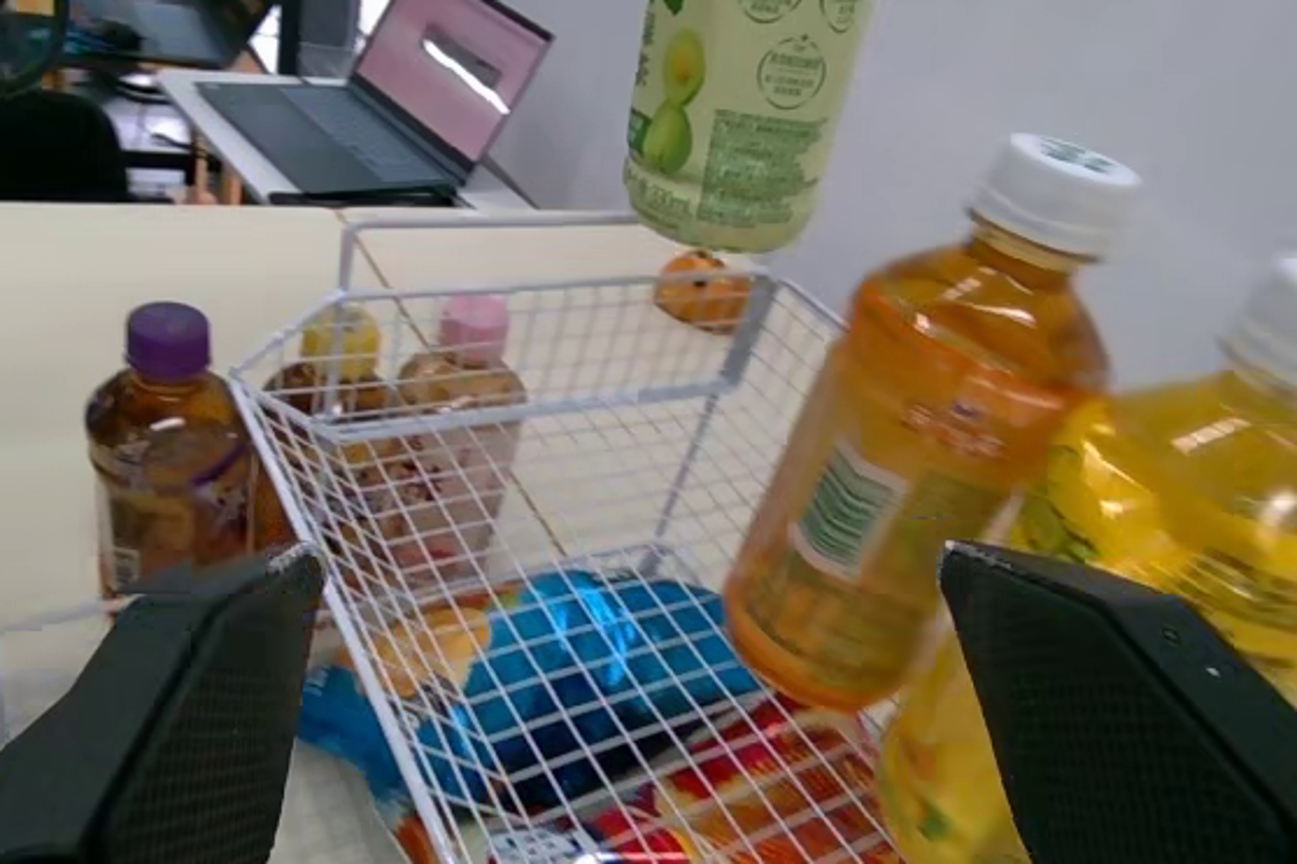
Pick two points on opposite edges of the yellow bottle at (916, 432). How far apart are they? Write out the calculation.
Physical size ≈ 15.3 cm
Endpoints: (756, 669), (1105, 156)
Apparent size = √((1105 - 756)² + (669 - 156)²) = 620 px
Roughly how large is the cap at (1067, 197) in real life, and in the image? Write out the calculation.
Physical size ≈ 2.8 cm
Endpoints: (994, 166), (1124, 222)
Apparent size = √((1124 - 994)² + (222 - 166)²) = 142 px
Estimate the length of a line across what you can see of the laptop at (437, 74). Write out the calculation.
Physical size ≈ 33.9 cm
Endpoints: (279, 167), (528, 21)
Apparent size = √((528 - 279)² + (167 - 21)²) = 289 px
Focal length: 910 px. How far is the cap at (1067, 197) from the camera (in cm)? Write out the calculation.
Depth = focal length × physical size / apparent size = 910 × 2.8 / 142 = 17.9 cm
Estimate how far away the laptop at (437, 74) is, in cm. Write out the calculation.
Depth = focal length × physical size / apparent size = 910 × 33.9 / 289 = 106.7 cm
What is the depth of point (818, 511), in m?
0.229
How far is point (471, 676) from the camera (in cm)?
29.7
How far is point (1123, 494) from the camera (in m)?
0.165
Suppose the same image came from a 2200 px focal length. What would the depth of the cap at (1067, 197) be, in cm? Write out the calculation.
Depth = focal length × physical size / apparent size = 2200 × 2.8 / 142 = 43.4 cm
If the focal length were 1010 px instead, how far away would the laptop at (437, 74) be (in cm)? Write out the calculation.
Depth = focal length × physical size / apparent size = 1010 × 33.9 / 289 = 118.5 cm
